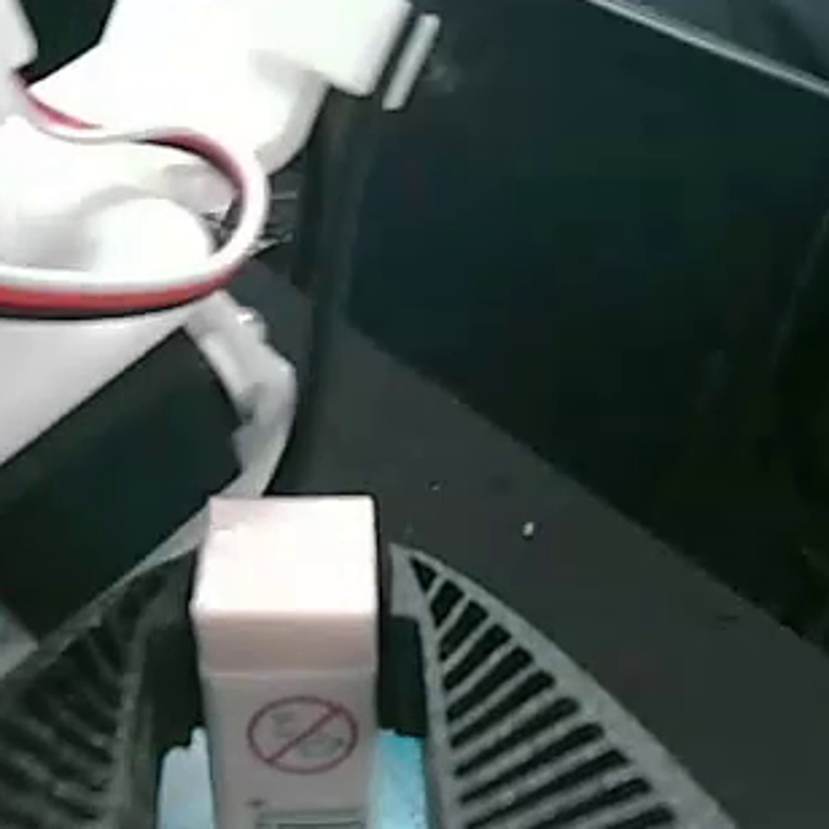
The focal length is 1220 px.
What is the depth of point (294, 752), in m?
0.126
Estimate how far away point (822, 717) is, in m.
0.420
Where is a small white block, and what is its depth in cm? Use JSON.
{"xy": [281, 824], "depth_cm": 13.2}
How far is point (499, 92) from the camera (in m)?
0.658
